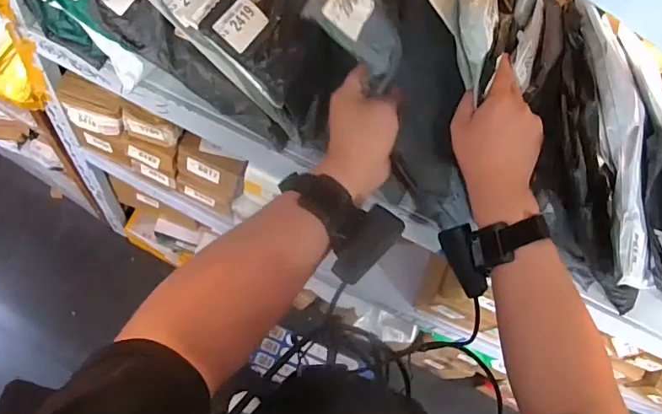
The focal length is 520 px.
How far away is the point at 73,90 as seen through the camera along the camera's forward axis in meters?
0.717

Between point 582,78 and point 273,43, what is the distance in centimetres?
34.1

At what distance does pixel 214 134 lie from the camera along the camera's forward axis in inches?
23.70

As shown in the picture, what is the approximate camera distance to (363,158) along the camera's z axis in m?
0.463

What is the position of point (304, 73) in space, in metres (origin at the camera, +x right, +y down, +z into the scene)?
(-0.029, -0.142, 0.539)

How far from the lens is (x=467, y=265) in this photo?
1.550ft

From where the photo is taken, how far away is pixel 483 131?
440 millimetres

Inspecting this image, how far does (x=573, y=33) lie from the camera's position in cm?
53.0

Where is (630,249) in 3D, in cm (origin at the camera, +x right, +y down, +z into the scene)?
(30.9, 4.7, 47.1)

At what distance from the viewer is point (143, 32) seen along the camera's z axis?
0.501 meters

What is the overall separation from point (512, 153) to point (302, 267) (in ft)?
0.675

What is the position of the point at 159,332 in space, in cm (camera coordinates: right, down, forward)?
(-11.9, 8.7, 33.9)

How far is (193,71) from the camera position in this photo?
1.728 feet

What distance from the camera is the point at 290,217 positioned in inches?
16.36
